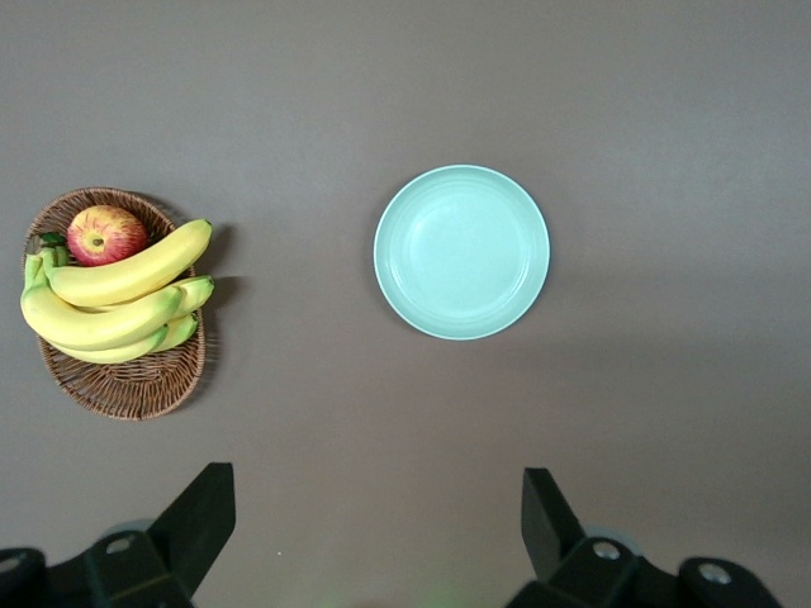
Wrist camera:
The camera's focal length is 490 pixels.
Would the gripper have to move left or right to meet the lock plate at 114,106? lock plate not visible
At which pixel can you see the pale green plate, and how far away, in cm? 461,250, 57.9 cm
